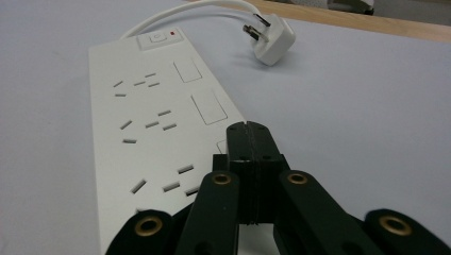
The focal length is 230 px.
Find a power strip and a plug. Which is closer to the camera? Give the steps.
Power strip: pixel (165, 111), depth ≈ 14.1 cm
Plug: pixel (274, 35), depth ≈ 19.1 cm
Depths: 14.1 < 19.1
Answer: power strip
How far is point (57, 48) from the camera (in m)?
0.254
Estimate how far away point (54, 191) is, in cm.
13.5
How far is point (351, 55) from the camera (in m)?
0.215
